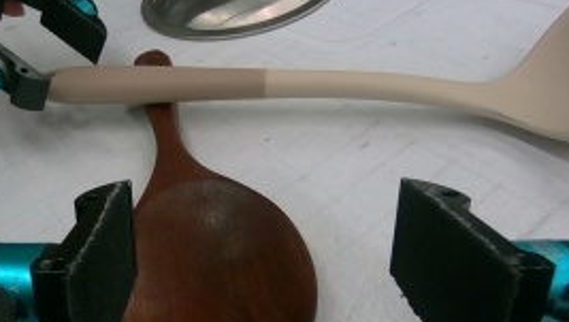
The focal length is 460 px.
- the surface at 527,9 distance from the surface at 209,312 (millimetres): 244
- camera range to the surface at 516,320 (millimetres): 72
- the surface at 212,111 camera range (millimetres): 243
- the surface at 167,90 depth value (millimetres): 225
- the surface at 209,312 range from camera (millimetres): 144
